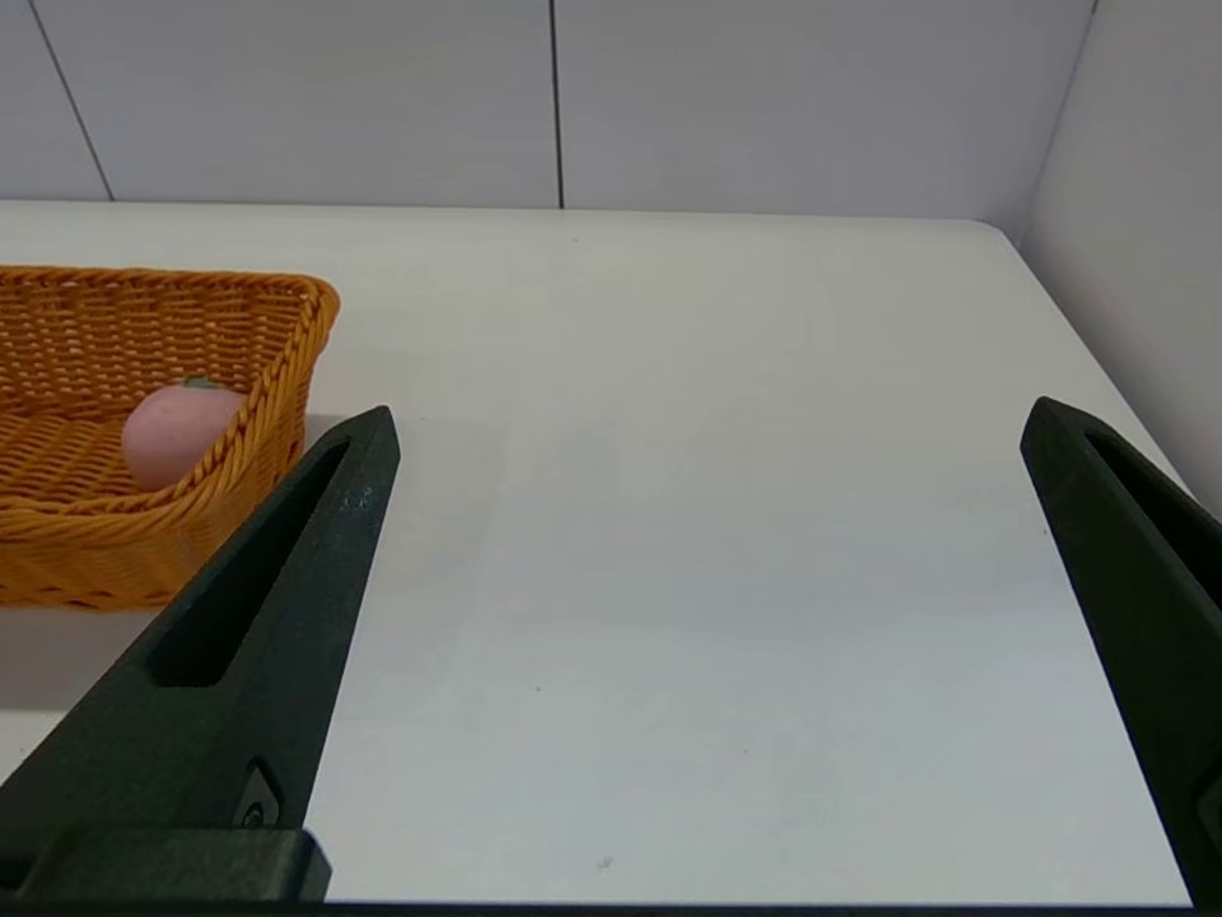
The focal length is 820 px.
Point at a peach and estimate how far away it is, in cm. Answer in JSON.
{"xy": [178, 433], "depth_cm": 36.1}
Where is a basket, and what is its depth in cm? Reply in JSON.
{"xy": [71, 561], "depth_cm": 28.4}
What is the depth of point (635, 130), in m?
0.632
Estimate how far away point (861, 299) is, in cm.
54.4
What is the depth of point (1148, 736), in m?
0.089
